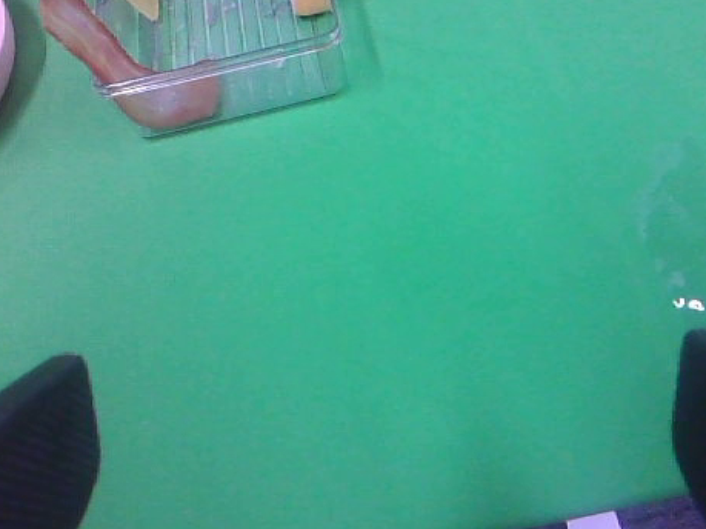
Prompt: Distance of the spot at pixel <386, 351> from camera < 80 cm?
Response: Yes.

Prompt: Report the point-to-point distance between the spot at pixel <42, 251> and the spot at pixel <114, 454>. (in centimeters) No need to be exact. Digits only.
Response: 12

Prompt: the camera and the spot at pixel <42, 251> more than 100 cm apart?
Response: No.

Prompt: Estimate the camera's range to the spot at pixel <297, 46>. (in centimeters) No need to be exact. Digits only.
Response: 38

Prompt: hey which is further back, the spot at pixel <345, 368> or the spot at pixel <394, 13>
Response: spot at pixel <394, 13>

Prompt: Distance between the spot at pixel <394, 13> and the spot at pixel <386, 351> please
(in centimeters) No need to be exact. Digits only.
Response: 22

